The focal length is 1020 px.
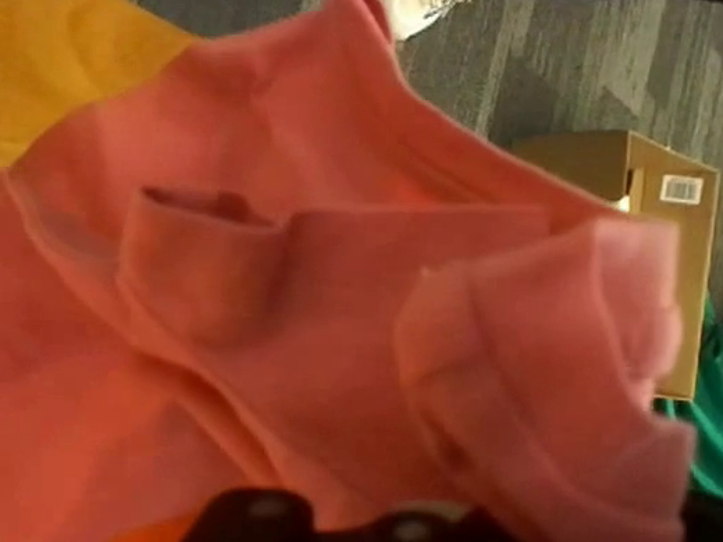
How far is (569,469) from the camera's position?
121 millimetres

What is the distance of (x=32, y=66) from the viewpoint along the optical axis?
321 mm

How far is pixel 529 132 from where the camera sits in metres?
1.884

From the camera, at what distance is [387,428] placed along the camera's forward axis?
5.69 inches

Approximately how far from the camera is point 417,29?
162.5 cm

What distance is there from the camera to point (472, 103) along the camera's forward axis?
5.798 ft

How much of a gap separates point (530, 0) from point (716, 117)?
740 mm

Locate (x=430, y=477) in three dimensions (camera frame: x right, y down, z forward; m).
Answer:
(0.009, 0.028, 0.138)

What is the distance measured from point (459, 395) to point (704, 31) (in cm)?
239.9

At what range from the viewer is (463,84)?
1.748m

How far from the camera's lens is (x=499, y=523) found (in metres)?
0.126

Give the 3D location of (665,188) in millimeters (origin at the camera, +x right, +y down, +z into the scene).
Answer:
(530, -144, 1774)

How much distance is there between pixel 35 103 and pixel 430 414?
0.232 m

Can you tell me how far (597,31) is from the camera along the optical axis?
2.023 meters

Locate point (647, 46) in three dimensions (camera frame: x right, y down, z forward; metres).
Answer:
(0.601, -0.470, 2.159)

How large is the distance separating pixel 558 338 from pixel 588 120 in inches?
77.15
